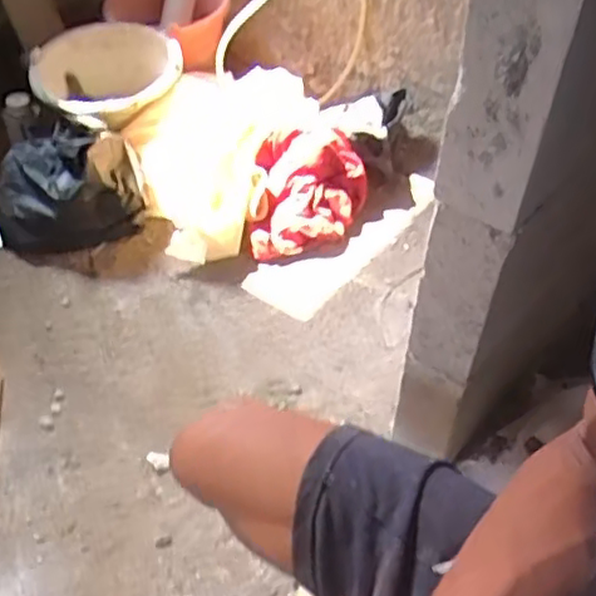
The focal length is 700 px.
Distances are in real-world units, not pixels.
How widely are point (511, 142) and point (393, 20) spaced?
88.0cm

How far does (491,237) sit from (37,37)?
174.6 cm

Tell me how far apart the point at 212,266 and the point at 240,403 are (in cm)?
26.1

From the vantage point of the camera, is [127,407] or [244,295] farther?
[244,295]

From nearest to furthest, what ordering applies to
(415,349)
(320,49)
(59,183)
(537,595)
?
(537,595) < (415,349) < (59,183) < (320,49)

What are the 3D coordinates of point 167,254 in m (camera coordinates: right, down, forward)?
(-0.208, -0.070, 1.123)

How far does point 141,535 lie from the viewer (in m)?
0.831

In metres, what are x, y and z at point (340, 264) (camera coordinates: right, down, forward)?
(0.069, -0.055, 1.139)

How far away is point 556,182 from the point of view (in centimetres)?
58.2

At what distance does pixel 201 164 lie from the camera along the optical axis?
4.145ft

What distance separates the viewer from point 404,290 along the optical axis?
1107mm

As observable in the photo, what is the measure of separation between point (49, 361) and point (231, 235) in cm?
34.2

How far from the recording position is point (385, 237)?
1.185 m

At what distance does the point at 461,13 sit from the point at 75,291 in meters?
0.790

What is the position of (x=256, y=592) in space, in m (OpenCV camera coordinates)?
(-0.046, 0.326, 0.780)

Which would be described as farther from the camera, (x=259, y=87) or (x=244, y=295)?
(x=259, y=87)

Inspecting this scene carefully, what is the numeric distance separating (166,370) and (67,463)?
0.183 metres

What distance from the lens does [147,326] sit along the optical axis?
105.2 centimetres

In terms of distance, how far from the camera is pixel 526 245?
60.3 cm

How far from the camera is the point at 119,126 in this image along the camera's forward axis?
1.203 m

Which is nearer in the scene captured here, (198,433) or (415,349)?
(198,433)

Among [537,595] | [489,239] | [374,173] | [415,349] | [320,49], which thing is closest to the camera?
[537,595]

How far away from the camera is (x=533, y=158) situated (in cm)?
50.6
